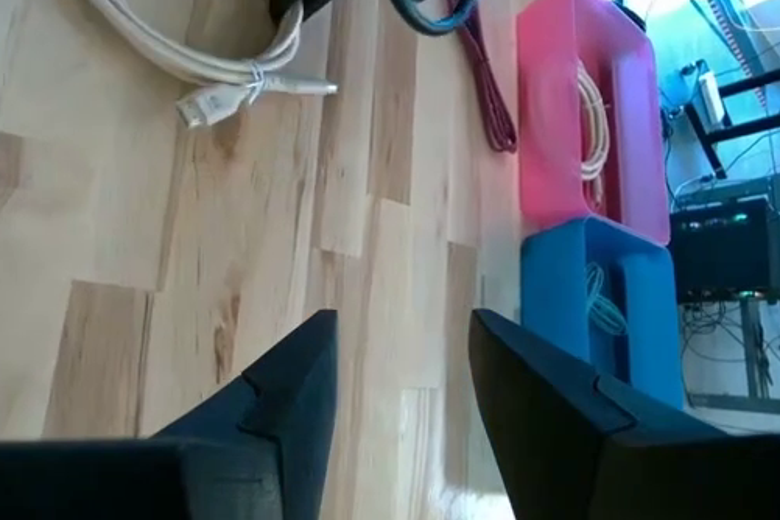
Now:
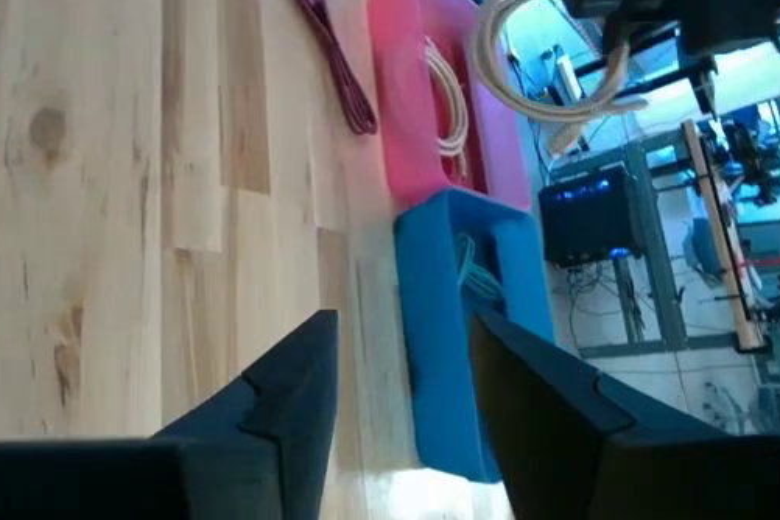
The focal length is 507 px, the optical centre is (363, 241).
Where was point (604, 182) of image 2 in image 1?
[742, 216]
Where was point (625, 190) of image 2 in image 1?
[766, 227]
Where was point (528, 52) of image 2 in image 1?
[666, 65]
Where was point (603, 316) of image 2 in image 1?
[721, 363]
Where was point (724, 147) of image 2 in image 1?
out of view
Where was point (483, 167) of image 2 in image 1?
[619, 193]
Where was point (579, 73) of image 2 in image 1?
[725, 93]
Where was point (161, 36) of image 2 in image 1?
[327, 47]
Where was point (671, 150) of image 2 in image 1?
out of view
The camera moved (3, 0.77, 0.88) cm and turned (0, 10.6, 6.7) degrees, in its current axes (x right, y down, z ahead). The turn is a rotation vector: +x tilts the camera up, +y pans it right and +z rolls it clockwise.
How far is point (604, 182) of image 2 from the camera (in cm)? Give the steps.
Same point in image 1: (742, 216)
Lens distortion: small
Corrected for the turn = (742, 216) rotated by (0, -10.6, -6.7) degrees = (608, 184)
Shift in x = 608 - 604 = 4 px, too small to triangulate
Estimated depth ~ 287.2 cm
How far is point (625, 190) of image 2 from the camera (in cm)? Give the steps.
Same point in image 1: (766, 227)
Lens distortion: small
Corrected for the turn = (766, 227) rotated by (0, -10.6, -6.7) degrees = (628, 192)
Shift in x = 628 - 625 = 3 px, too small to triangulate
Estimated depth ~ 278.7 cm
